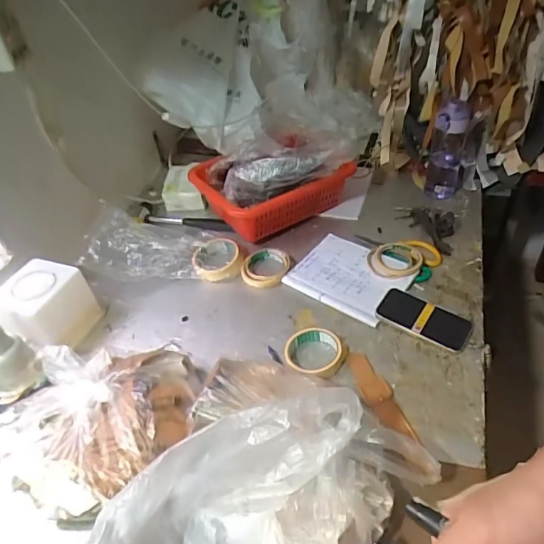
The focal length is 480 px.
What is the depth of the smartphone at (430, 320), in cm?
82.0
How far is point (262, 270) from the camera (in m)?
0.92
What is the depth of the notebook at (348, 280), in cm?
90.9
